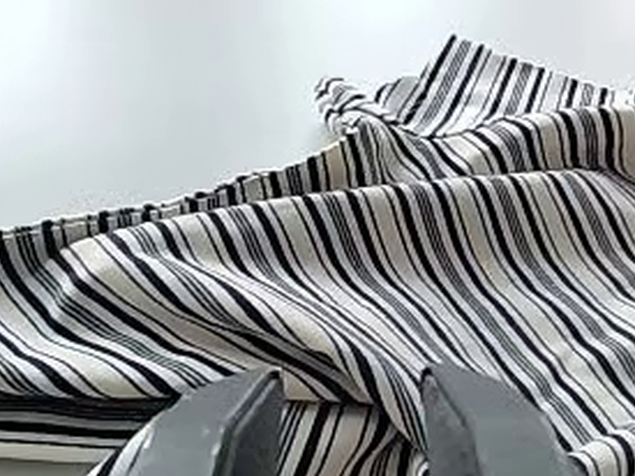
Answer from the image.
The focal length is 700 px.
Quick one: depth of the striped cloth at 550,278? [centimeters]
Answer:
27.1 cm
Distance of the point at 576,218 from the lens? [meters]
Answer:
0.286 m
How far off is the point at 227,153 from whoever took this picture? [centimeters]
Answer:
32.7 cm
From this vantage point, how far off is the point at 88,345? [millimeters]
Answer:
235 mm
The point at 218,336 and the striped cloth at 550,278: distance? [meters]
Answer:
0.131 m
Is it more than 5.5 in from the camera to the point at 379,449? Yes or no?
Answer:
Yes
